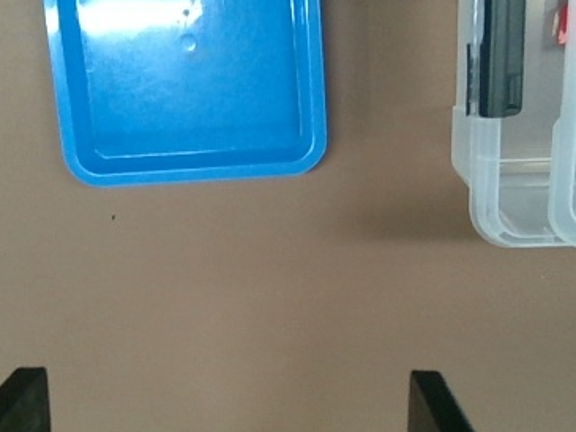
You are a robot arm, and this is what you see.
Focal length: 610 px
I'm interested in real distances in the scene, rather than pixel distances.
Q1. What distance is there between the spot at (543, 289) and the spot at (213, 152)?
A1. around 0.386 m

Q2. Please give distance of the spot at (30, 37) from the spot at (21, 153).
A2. around 0.122 m

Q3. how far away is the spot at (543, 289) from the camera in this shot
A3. around 0.677 m

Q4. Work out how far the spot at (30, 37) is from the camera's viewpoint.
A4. around 0.600 m

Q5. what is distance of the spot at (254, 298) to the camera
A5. around 0.676 m

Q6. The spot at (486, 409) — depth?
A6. around 0.715 m

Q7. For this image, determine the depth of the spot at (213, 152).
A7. around 0.633 m

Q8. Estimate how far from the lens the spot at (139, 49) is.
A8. around 0.605 m

